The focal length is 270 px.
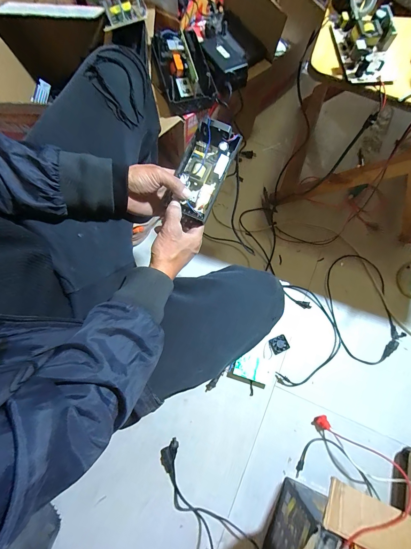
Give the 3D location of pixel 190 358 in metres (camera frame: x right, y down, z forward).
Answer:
(-0.026, 0.138, 0.439)

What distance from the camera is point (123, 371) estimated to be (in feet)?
1.085

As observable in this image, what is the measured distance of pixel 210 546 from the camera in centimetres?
71.6

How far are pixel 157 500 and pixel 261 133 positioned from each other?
4.177 ft

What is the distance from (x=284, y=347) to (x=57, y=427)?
719 millimetres

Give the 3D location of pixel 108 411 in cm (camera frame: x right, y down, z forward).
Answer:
(-11.4, 16.1, 31.3)

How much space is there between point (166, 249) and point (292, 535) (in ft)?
2.424

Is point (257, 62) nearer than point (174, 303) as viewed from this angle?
No

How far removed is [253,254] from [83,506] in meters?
0.893

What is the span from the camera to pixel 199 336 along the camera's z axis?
0.446 meters

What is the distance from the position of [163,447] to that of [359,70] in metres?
0.954

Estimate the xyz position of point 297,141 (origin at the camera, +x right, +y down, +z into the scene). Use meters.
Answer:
(0.351, -0.506, 1.015)

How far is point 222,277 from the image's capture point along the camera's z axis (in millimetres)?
495

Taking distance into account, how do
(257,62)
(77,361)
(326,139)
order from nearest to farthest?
1. (77,361)
2. (257,62)
3. (326,139)

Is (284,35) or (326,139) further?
(326,139)

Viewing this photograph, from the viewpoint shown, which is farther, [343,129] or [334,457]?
[343,129]

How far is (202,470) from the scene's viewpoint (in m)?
0.763

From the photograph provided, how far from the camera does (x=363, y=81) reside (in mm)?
413

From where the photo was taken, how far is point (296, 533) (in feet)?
2.055

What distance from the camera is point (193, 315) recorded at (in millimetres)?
451

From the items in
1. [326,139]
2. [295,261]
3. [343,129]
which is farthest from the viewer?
[326,139]

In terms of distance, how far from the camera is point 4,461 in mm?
208

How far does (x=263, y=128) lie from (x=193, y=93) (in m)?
0.477
